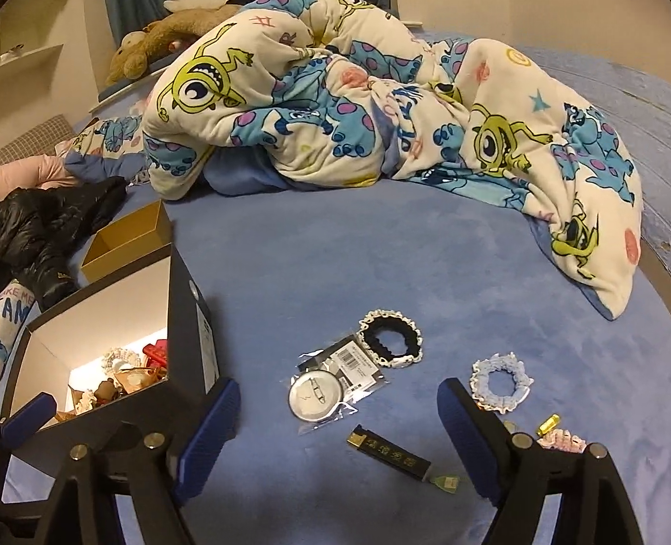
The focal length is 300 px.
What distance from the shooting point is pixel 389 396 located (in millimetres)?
268

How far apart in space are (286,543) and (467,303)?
0.33 m

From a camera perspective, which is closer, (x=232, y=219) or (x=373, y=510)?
(x=373, y=510)

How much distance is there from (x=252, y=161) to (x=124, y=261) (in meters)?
0.36

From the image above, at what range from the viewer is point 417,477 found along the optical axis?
0.629ft

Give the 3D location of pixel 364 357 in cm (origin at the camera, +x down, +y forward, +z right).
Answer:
(8.8, 29.5, 3.0)

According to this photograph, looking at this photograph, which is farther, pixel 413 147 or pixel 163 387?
pixel 413 147

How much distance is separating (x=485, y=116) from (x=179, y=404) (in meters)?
0.71

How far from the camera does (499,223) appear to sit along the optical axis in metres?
0.46

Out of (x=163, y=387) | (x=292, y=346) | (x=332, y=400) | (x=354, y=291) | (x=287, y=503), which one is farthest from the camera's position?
(x=354, y=291)

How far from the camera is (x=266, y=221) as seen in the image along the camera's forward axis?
0.57 metres

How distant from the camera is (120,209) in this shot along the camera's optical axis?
0.85 meters

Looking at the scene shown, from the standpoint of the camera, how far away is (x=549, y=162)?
16.67 inches

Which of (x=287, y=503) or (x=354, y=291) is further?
(x=354, y=291)

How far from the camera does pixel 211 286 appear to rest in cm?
44.0

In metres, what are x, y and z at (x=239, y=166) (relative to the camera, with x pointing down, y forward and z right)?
(-0.253, 0.642, -0.226)

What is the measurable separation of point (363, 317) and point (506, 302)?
0.609ft

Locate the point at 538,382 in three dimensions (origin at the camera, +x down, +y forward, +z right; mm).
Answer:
(110, 239, 214)

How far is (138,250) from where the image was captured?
19.10 inches

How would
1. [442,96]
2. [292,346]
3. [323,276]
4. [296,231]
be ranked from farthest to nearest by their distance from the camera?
[442,96], [296,231], [323,276], [292,346]

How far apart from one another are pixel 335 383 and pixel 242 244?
33.5 cm

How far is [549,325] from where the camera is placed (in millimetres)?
288

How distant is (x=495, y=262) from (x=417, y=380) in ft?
0.74
